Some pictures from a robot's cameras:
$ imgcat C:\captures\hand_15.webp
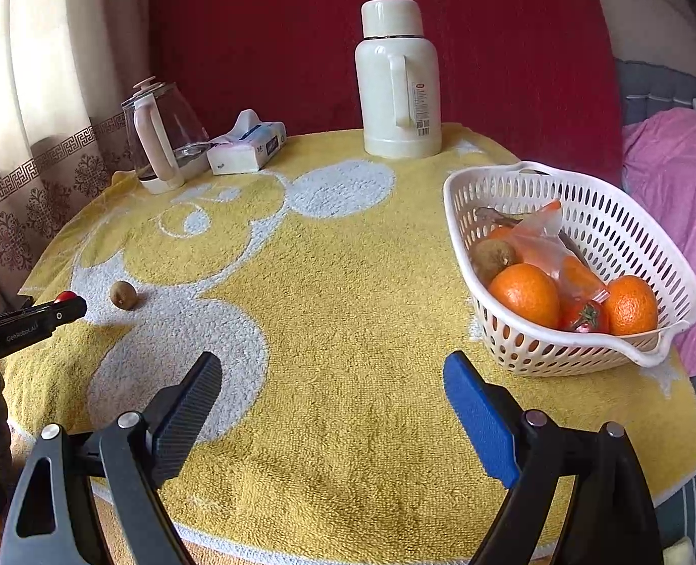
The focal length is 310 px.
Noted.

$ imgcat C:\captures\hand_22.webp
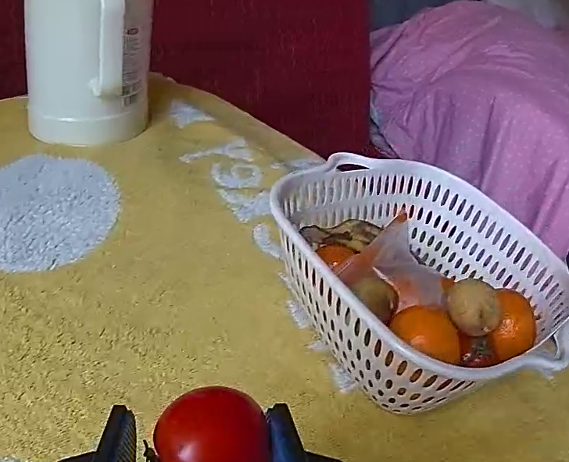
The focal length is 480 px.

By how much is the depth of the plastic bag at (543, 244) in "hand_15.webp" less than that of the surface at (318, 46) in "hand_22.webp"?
101.3 cm
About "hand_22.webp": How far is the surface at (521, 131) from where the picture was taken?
103.5 cm
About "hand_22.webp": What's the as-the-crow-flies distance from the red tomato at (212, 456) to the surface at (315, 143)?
118.5 cm
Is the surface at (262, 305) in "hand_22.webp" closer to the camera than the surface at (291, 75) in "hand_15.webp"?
Yep
